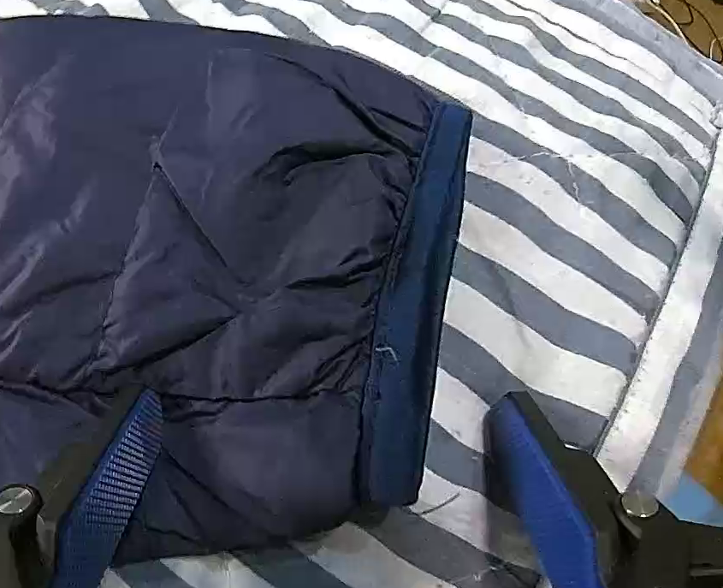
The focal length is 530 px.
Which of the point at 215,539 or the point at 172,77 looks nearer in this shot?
the point at 215,539

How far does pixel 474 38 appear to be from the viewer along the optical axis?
172mm

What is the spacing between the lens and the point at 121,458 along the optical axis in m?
0.09

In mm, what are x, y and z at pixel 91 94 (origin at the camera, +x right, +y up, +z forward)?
(-82, 61, 139)

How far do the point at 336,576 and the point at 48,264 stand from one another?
4.02 inches

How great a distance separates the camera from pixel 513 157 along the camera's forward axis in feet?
0.49

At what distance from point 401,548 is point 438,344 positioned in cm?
4.8

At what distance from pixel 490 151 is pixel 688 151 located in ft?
0.27

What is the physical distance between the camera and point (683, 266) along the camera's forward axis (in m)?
0.14

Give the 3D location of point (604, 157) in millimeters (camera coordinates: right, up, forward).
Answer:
(79, 42, 155)

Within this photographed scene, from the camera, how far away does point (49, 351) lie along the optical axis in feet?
0.36

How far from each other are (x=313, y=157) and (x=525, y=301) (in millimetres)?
66

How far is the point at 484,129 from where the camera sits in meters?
0.15

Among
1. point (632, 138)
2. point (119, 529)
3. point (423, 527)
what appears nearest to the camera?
point (119, 529)

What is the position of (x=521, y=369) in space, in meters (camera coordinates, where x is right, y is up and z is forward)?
(0.039, -0.019, 0.126)

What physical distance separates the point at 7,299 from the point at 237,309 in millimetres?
61

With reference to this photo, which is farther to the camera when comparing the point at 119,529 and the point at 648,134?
the point at 648,134

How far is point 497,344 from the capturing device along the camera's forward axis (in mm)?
127

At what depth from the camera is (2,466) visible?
100 mm

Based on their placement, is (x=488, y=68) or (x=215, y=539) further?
(x=488, y=68)

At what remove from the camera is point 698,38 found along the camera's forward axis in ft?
2.70

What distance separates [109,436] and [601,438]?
0.11 metres

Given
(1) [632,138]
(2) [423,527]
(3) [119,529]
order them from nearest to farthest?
1. (3) [119,529]
2. (2) [423,527]
3. (1) [632,138]
